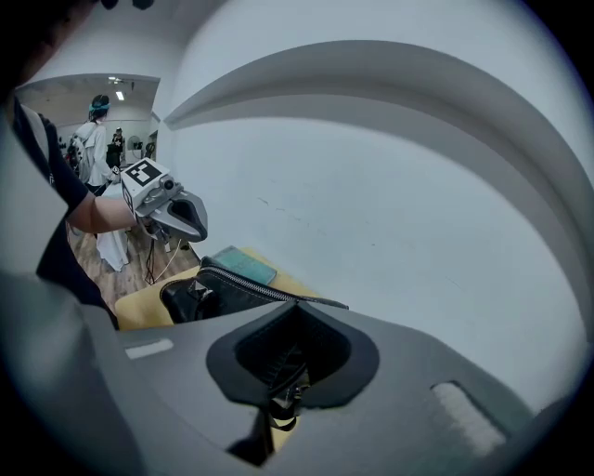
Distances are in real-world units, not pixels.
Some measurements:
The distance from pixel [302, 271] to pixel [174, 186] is 19.1 inches.
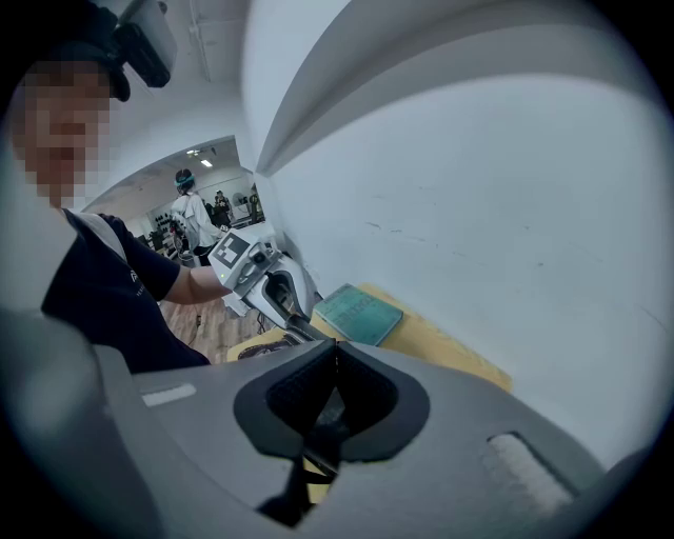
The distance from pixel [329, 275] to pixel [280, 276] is 35.0 inches.
